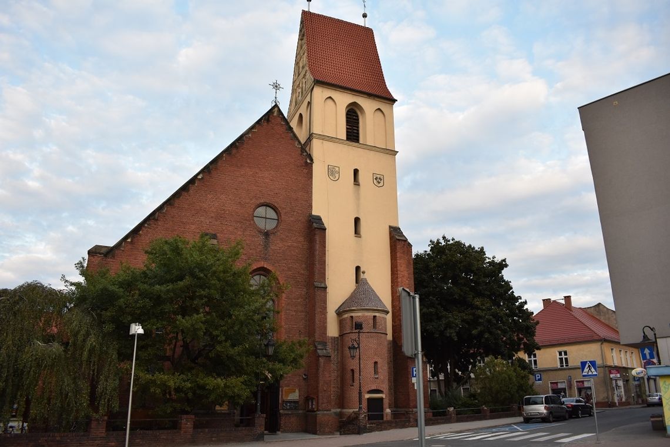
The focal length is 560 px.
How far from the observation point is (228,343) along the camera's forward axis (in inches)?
832

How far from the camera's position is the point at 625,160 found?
23812mm

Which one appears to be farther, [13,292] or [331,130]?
[331,130]

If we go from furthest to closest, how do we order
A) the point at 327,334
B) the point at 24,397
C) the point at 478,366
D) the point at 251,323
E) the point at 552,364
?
1. the point at 552,364
2. the point at 478,366
3. the point at 327,334
4. the point at 251,323
5. the point at 24,397

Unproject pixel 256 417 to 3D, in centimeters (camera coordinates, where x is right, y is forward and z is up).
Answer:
(-314, 2248, -777)

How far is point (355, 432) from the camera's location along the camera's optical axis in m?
26.6

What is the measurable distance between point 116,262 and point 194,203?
16.6ft

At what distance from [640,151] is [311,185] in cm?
1749

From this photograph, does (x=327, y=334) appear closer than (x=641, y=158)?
No

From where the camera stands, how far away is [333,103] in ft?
121

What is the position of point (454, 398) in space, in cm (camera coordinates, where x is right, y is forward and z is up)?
(742, 3506, -1090)

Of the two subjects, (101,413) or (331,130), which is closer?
(101,413)

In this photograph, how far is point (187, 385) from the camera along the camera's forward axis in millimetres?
20047

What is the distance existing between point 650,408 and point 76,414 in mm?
43605

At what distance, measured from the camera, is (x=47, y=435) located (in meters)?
17.8

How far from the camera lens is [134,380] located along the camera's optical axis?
821 inches

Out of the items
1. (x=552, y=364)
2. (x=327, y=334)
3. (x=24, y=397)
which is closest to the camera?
(x=24, y=397)

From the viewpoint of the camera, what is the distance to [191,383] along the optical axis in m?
20.5

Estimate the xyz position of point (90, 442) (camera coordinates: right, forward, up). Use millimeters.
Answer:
(-8026, 18484, -7176)

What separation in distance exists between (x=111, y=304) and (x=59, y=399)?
4476mm

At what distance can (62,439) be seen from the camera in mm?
17984

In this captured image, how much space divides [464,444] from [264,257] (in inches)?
604

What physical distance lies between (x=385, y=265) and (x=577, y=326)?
98.0 ft
